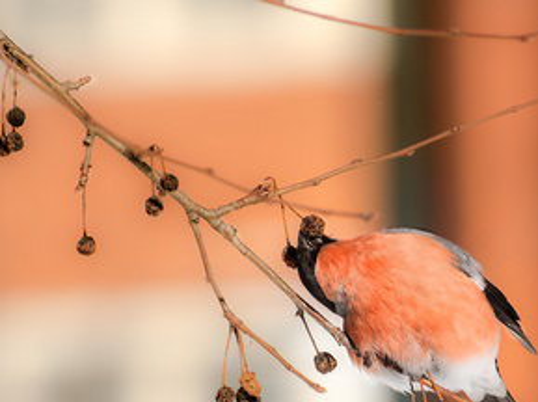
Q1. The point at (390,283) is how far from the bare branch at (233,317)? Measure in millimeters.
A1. 107 millimetres

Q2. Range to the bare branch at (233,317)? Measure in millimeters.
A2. 841 millimetres

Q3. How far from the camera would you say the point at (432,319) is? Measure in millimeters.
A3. 943 millimetres

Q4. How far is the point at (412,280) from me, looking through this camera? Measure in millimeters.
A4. 929 millimetres

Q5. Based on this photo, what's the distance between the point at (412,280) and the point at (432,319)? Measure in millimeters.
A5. 27 millimetres

